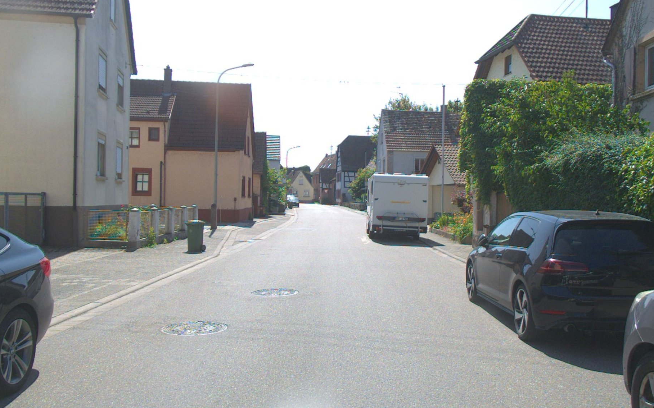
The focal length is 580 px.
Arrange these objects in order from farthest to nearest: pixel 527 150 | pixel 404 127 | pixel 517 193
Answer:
pixel 404 127 > pixel 517 193 > pixel 527 150

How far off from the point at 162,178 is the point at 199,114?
4866mm

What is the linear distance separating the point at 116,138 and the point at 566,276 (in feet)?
63.1

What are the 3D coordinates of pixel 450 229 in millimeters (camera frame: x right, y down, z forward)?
(5582, 1112, 26317)

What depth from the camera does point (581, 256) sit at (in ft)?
20.1

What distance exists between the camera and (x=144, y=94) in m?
38.9

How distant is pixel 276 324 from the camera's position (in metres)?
7.41

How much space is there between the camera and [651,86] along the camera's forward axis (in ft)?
46.5

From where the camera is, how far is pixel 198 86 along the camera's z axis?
39647 millimetres

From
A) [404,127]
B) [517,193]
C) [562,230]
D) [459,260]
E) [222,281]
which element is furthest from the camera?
[404,127]

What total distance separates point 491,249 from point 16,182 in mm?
14511

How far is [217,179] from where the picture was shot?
3692 cm

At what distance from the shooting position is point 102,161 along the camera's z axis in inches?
791

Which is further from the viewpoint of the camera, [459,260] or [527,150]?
[459,260]

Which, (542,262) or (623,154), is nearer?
(542,262)

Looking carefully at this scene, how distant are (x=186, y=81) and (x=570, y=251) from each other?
3661 cm

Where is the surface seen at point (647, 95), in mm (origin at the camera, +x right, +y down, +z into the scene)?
(7674, -2483, 13916)

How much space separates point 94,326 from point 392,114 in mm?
51072

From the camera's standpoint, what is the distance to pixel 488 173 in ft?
60.5

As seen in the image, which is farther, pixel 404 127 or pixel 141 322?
pixel 404 127

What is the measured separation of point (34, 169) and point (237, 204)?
20229 mm

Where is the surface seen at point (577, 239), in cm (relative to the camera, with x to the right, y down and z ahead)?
(272, 37, 629)

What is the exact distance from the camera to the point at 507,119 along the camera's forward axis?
1411 centimetres
